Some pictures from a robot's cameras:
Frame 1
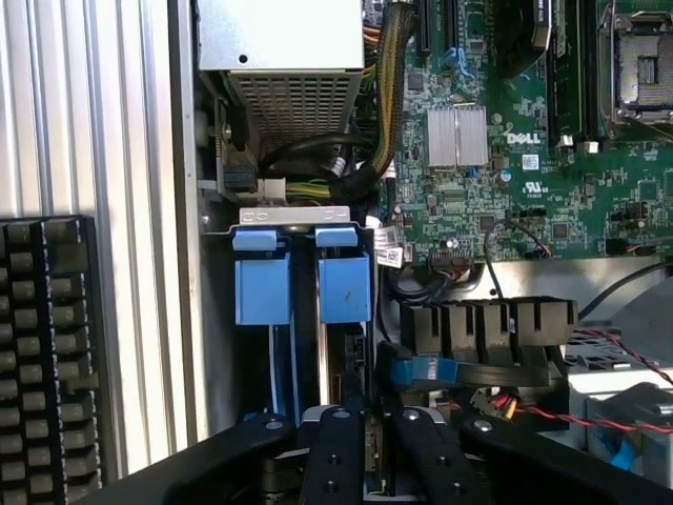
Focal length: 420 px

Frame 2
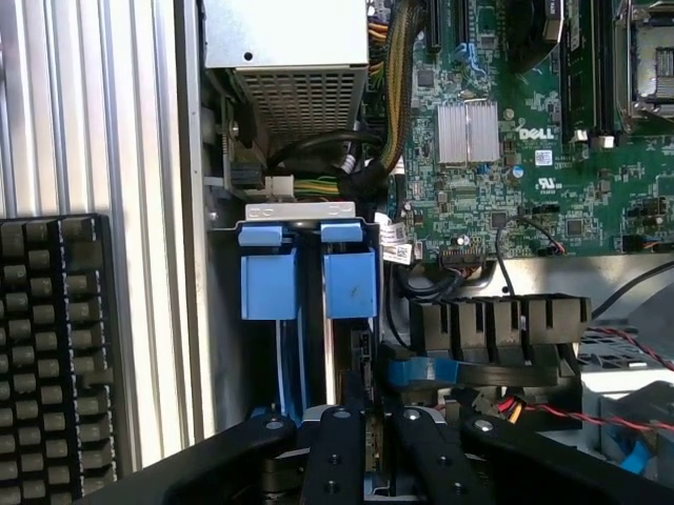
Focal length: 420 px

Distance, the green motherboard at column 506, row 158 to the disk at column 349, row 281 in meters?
0.201 m.
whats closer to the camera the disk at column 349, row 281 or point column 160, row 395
The disk at column 349, row 281.
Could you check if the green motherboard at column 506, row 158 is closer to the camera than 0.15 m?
No.
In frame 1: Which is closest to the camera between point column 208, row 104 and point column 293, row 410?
Point column 208, row 104.
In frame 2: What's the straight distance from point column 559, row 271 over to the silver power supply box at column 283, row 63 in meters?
0.273 m.
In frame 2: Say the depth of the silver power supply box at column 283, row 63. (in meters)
0.157 m.
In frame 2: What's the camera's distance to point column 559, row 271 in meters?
0.326 m.
